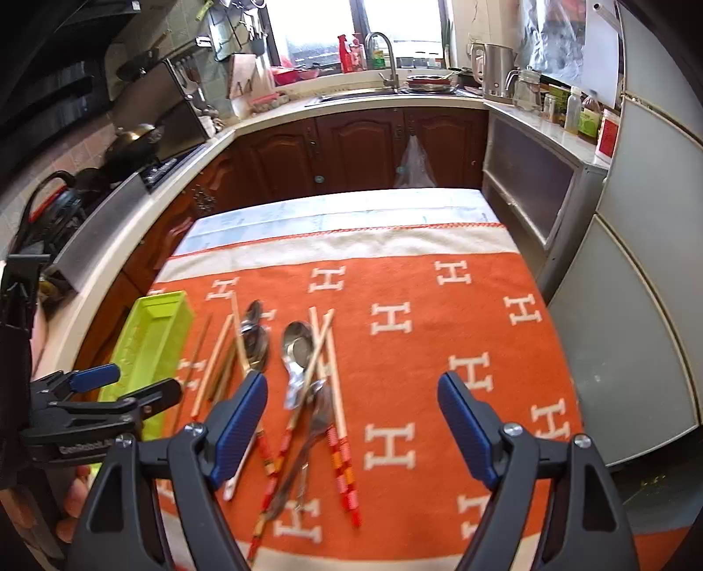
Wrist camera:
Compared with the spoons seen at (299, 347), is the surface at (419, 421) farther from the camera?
no
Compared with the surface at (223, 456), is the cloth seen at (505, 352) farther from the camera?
yes
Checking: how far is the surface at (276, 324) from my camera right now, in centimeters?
33.7 cm
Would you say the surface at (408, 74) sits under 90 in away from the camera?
yes
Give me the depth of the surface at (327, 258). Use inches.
15.8 in
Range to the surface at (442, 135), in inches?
36.8 in
